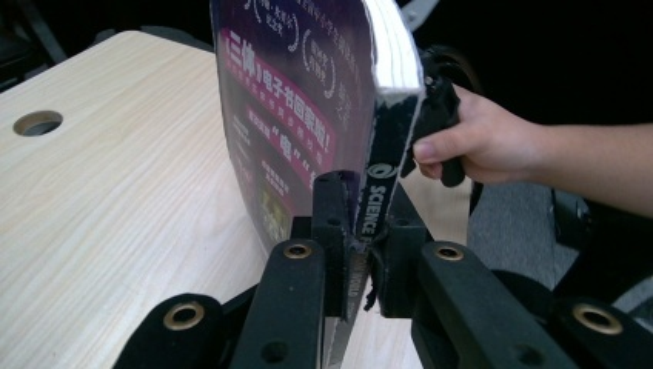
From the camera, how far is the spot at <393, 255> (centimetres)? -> Roughly 8.0 centimetres.
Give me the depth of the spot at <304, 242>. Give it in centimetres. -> The depth is 7.7 centimetres.
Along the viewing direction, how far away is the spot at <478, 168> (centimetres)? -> 27.9 centimetres or so.
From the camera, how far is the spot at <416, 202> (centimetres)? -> Close to 38.7 centimetres.
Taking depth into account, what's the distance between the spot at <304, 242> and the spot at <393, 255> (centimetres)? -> Estimated: 2.2 centimetres.
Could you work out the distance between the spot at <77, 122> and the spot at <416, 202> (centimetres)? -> ~42.5 centimetres
